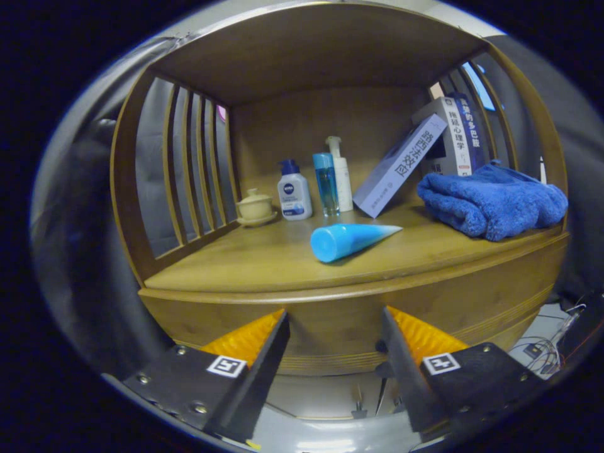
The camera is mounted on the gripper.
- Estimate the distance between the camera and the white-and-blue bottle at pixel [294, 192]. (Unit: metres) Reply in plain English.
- 0.397 m.
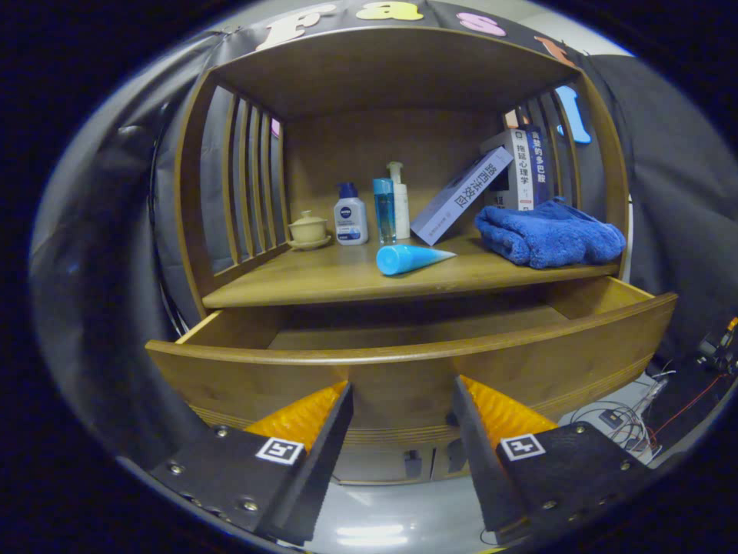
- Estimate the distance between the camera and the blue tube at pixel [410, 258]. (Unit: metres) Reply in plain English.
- 0.260 m.
